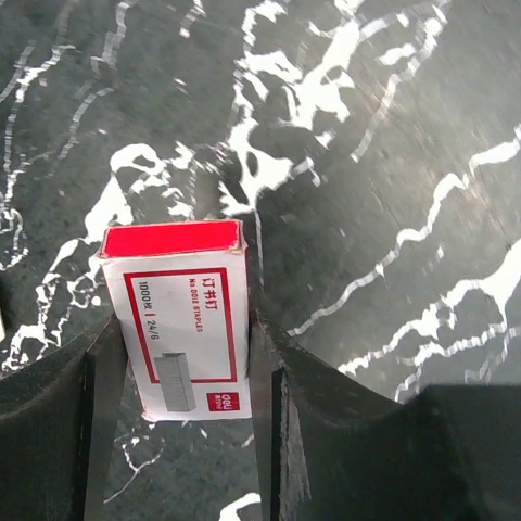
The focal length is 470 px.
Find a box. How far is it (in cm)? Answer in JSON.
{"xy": [176, 274], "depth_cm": 12.1}
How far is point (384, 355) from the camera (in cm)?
19.3
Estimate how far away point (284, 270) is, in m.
0.194
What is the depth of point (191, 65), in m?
0.183
